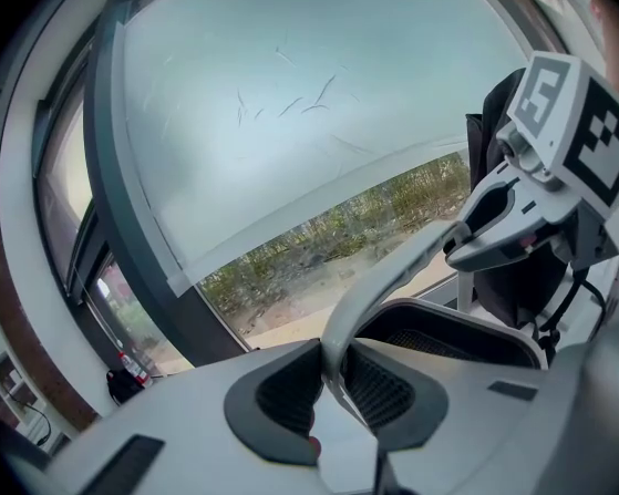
Where along the depth axis is point (342,197), counting from the camera? (in cm) Leave out the unit.
33.1
Determine the distance from point (257,298) to point (315,227). (in cm) Leave out the unit.
24.0
Seen from the camera, which is farther off, point (293,233) or point (356,182)?
point (293,233)
please estimate depth for point (257,298)
(in cm) Leave out the unit.
42.7
is the camera less than 30 cm away from point (327,250)
Yes or no?
no
Could you check if point (264,275) is closer to the camera than 20 cm? Yes or no?
no
What depth does the camera see point (315,227) at? (in cm) Leave out the unit.
37.1
What's the as-the-crow-flies distance from point (293,233) to point (264,275)? (in cm) Leave out the unit.
13.1
